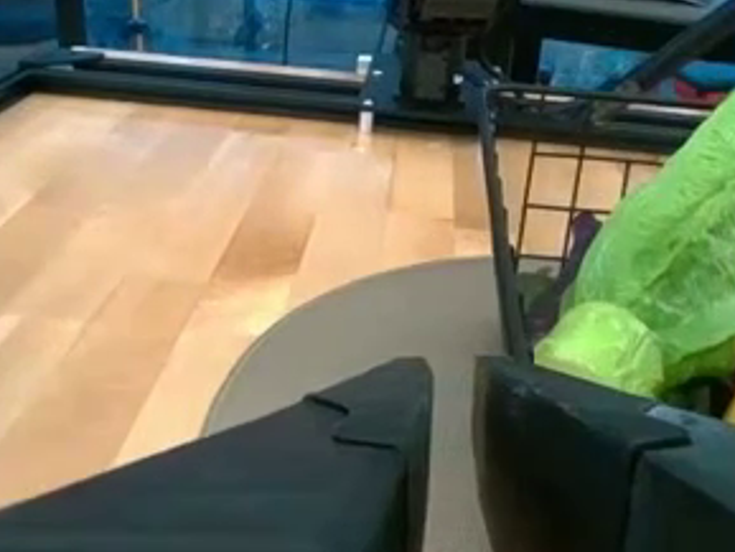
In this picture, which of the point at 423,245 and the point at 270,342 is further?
the point at 423,245

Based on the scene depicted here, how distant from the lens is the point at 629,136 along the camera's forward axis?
85.8 cm

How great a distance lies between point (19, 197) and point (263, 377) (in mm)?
323

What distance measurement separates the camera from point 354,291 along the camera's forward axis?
0.541 metres

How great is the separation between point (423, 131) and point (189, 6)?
8.278 ft

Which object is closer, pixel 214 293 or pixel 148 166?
pixel 214 293

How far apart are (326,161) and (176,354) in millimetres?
381

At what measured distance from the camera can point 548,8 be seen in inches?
43.64

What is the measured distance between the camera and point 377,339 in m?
0.482

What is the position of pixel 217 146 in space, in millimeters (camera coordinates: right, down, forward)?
(-149, -129, 819)

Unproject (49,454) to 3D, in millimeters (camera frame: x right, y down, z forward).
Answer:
(-142, 79, 370)

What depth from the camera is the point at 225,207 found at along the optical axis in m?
0.667

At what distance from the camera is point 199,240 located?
1.976 feet

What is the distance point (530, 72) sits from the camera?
1175 millimetres

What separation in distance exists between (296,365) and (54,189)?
32.8 centimetres

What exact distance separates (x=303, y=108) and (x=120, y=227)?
0.373m

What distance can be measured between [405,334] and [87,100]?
599 millimetres

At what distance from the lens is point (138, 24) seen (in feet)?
10.459

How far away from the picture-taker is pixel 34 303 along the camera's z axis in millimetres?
492

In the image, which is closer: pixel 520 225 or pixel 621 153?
pixel 520 225

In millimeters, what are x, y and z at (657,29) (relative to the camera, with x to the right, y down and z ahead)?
(385, -328, 1076)

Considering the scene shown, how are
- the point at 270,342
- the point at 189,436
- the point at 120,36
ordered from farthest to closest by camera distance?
the point at 120,36
the point at 270,342
the point at 189,436

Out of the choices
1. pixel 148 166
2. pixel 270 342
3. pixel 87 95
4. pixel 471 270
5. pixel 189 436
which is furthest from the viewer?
pixel 87 95
